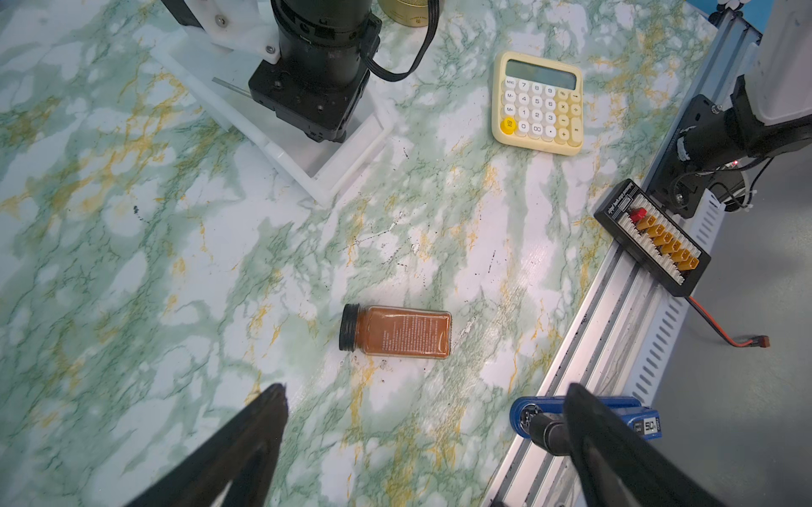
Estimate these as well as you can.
1. Which side of the fingers is the yellow calculator at <537, 110> on, and how far over? Reply in plain English.
The lateral shift required before the jaws line up with the yellow calculator at <537, 110> is 153 millimeters to the right.
2. how far do I still have to push forward to be even with the yellow calculator at <537, 110>
Reply in plain English.
The forward offset of the yellow calculator at <537, 110> from the gripper's fingertips along the tool axis is 332 millimeters.
3. In the wrist image, what vertical offset does the yellow calculator at <537, 110> have from the end effector's pointing axis? Reply in plain English.
The TCP, moving up or down in the tool frame to center on the yellow calculator at <537, 110>, needs to go 58 millimeters up.
